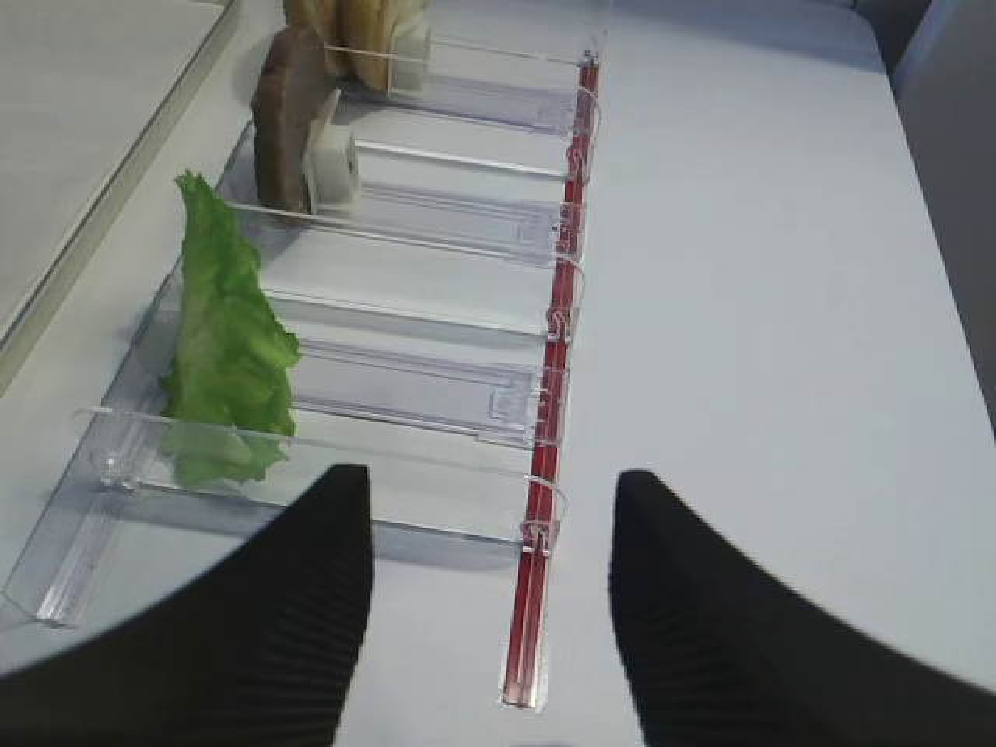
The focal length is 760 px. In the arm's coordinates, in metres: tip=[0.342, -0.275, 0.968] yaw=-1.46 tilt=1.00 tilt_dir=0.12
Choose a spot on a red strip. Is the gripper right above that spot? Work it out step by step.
Red strip: at (520, 691)
Where the gripper would land: (498, 715)
Error right in the image ≈ 0.008 m
Error up in the image ≈ 0.007 m
Image right, in the arm's axes = (cos(yaw), sin(yaw)) = (cos(-1.46), sin(-1.46)) = (0.111, -0.994)
Image up, in the arm's axes = (-sin(yaw), cos(yaw)) = (0.994, 0.111)
Move = error right × image right + error up × image up = 0.008 × (0.111, -0.994) + 0.007 × (0.994, 0.111) = (0.008, -0.007) m
Goal = tip + move = (0.342, -0.275) + (0.008, -0.007) = (0.350, -0.282) m
Length of the move = √(0.008² + (-0.007)²) = 0.011 m
Lined up (within 0.02 m)? 0.011 < 0.02, so yes
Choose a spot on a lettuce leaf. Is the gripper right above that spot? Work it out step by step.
Lettuce leaf: at (226, 380)
Where the gripper would land: (498, 715)
Error right in the image ≈ -0.097 m
Error up in the image ≈ 0.097 m
Image right, in the arm's axes = (cos(yaw), sin(yaw)) = (cos(-1.46), sin(-1.46)) = (0.111, -0.994)
Image up, in the arm's axes = (-sin(yaw), cos(yaw)) = (0.994, 0.111)
Move = error right × image right + error up × image up = -0.097 × (0.111, -0.994) + 0.097 × (0.994, 0.111) = (0.086, 0.107) m
Goal = tip + move = (0.342, -0.275) + (0.086, 0.107) = (0.428, -0.168) m
Length of the move = √(0.086² + 0.107²) = 0.137 m
Lined up (within 0.02 m)? 0.137 ≥ 0.02, so no
